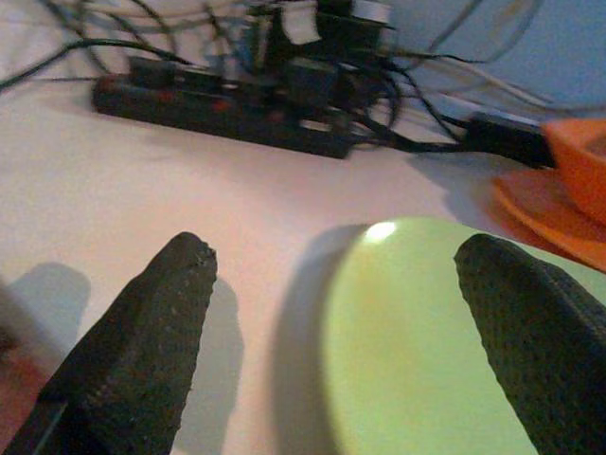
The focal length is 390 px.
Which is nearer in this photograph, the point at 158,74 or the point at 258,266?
the point at 258,266

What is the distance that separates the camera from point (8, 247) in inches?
7.57

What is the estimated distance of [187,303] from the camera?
0.079 meters

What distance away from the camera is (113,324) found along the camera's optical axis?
6.4 cm

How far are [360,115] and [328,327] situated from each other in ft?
1.058

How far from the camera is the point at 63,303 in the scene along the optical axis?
0.559ft

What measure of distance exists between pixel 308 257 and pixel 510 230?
0.169 metres

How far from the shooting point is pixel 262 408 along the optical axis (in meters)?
0.141

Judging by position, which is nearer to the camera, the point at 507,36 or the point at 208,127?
the point at 208,127

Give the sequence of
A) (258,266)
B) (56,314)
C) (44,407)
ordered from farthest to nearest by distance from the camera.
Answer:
(258,266) → (56,314) → (44,407)

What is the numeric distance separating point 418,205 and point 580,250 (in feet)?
0.380

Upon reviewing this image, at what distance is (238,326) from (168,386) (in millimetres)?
103

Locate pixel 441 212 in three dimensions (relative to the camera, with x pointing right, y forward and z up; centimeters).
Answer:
(10.7, 30.2, 1.5)

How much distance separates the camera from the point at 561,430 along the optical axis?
0.210ft

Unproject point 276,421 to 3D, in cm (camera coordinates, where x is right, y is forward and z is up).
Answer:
(-1.0, 13.7, -6.8)

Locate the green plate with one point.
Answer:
(426,341)

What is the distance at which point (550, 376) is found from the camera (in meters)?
0.067

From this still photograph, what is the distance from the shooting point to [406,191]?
330mm

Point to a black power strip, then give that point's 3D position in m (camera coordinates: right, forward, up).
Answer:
[219, 100], at (-0.080, 0.356, 0.122)
